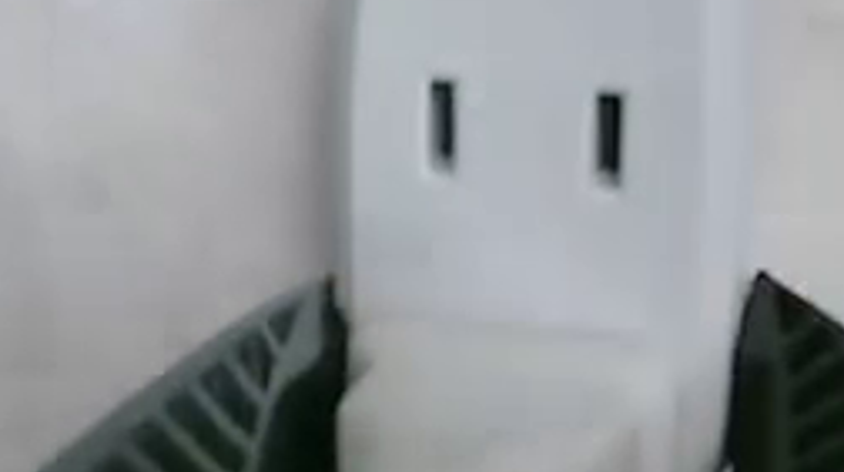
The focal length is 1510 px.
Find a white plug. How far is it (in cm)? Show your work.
Position in the image: (540, 279)
Opposite edges: (349, 209), (746, 272)
Apparent size = √((746 - 349)² + (272 - 209)²) = 402 px
True size ≈ 3.0 cm
Depth = focal length × true size / apparent size = 1510 × 3.0 / 402 = 11.3 cm
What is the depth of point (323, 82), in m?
0.135
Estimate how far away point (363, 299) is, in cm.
11.7
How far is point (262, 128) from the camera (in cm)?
13.7
